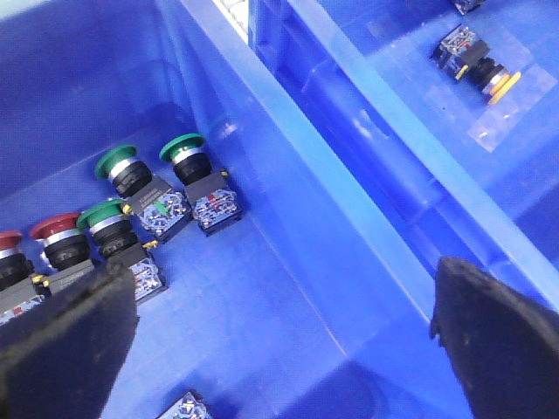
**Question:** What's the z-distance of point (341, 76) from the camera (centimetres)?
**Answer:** 24.5 centimetres

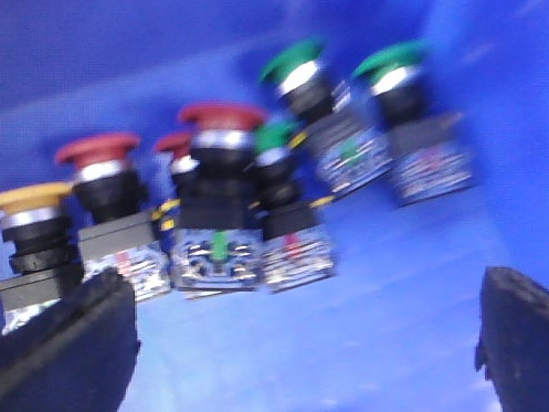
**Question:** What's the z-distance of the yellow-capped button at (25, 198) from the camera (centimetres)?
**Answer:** 24.0 centimetres

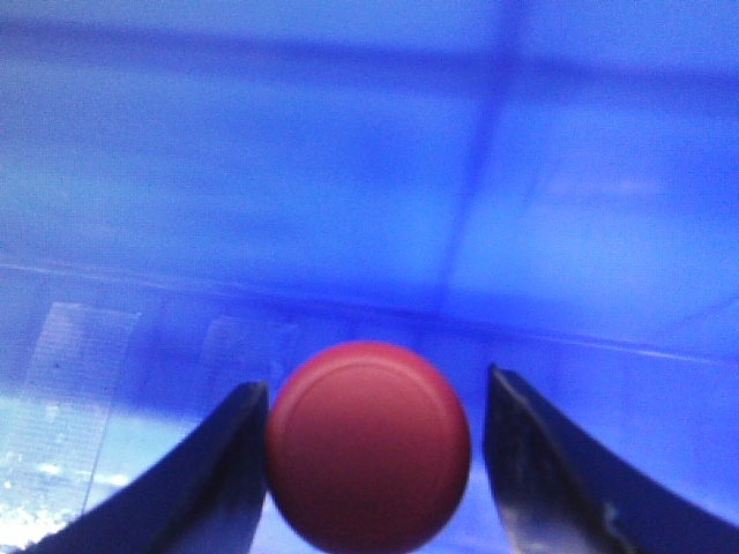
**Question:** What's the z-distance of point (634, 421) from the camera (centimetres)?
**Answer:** 17.6 centimetres

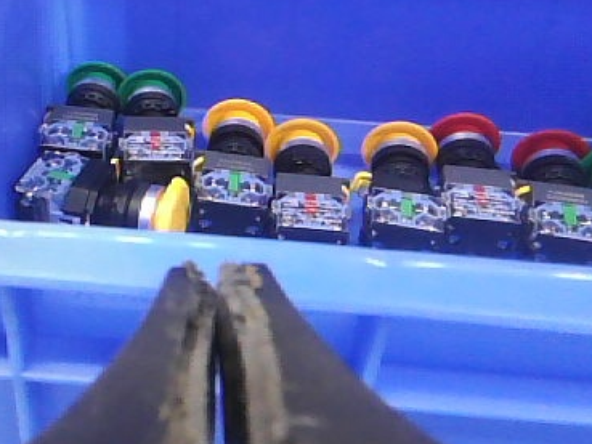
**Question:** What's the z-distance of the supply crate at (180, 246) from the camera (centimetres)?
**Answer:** 13.7 centimetres

